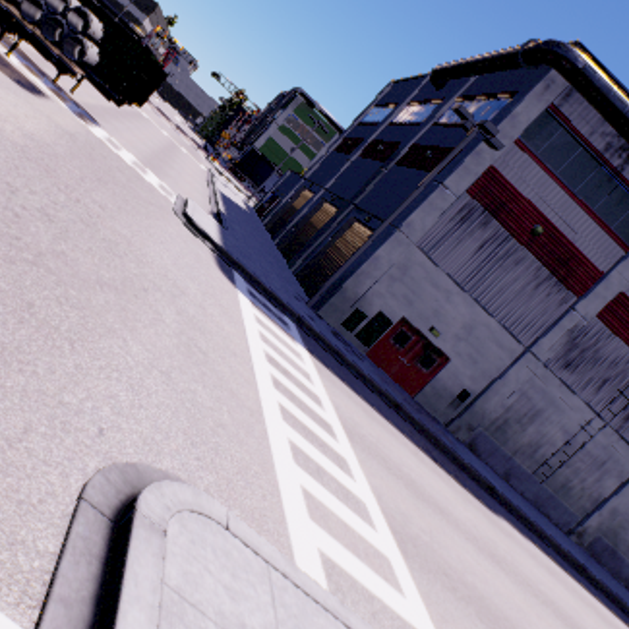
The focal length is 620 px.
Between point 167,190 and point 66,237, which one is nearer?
point 66,237

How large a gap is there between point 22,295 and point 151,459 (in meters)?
2.49

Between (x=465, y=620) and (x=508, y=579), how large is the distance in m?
5.45

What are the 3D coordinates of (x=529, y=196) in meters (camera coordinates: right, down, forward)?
(8.64, -5.10, 27.42)

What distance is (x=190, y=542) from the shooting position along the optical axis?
17.9ft

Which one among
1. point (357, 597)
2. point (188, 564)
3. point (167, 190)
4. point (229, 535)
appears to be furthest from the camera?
point (167, 190)

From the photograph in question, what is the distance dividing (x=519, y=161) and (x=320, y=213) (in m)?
15.3

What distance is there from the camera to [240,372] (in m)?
11.8

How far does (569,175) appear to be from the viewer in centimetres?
2759

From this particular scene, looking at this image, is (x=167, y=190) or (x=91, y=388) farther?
(x=167, y=190)

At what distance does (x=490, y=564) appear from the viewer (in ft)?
51.8

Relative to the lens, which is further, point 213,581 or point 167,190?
point 167,190

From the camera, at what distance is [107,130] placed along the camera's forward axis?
24629mm

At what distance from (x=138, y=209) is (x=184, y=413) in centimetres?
970

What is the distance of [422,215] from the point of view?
26637 millimetres

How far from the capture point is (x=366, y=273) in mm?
26978

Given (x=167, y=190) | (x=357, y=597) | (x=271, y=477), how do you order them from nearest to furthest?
1. (x=357, y=597)
2. (x=271, y=477)
3. (x=167, y=190)

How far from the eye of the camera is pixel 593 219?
2824 cm

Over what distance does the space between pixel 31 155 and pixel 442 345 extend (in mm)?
20680

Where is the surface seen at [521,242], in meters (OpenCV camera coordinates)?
(8.43, -3.23, 28.00)

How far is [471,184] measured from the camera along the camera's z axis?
87.4 feet

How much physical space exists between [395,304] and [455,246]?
3.48 metres

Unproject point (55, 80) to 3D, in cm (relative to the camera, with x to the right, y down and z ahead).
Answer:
(-1059, -961, 2301)
